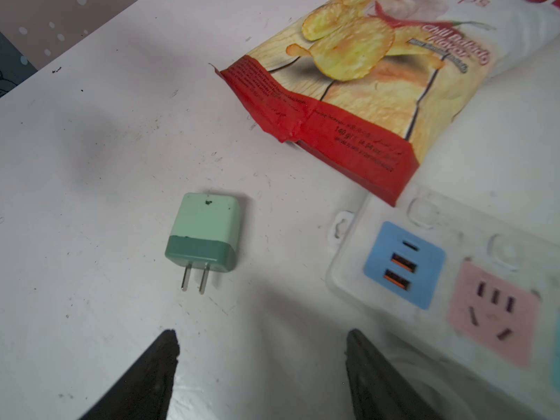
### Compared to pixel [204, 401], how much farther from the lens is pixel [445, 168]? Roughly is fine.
It's 0.06 m farther away.

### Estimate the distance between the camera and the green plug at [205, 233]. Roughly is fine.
Roughly 0.15 m.

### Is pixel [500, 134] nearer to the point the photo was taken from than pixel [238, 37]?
Yes.

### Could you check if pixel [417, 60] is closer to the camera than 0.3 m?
Yes.

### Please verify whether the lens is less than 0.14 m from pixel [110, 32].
No.

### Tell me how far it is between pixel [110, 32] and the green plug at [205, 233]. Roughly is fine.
That's roughly 0.33 m.

